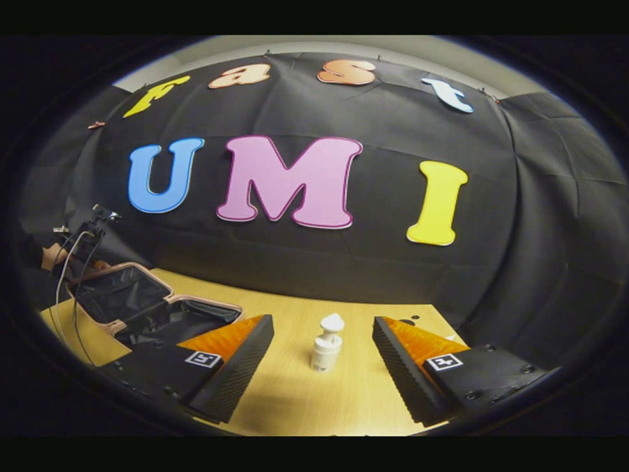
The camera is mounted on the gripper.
The camera is separated from the surface at (396, 229) by 534 millimetres.
The camera is separated from the small white pump bottle at pixel (327, 344) by 291 millimetres.
The camera is separated from the surface at (225, 219) by 555 millimetres.
The camera is separated from the surface at (327, 90) by 498 millimetres.
The camera is separated from the surface at (185, 179) by 540 millimetres.
The camera is separated from the yellow wooden table at pixel (296, 396) by 248 millimetres.
From where the picture was taken, the surface at (263, 96) is about 506 millimetres away.
For the surface at (320, 381) versus the surface at (390, 174), the deeper object is the surface at (390, 174).
